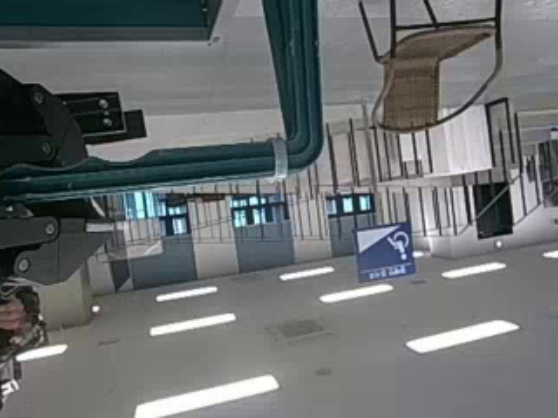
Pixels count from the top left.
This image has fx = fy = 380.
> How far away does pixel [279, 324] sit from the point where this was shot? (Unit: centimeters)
489.8
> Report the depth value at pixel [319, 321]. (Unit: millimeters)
4817
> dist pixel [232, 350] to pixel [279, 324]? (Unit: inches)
32.9
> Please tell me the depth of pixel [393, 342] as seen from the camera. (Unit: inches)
155.7
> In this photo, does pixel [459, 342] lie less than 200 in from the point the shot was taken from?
Yep.
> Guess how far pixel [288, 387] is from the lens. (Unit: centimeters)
334.3
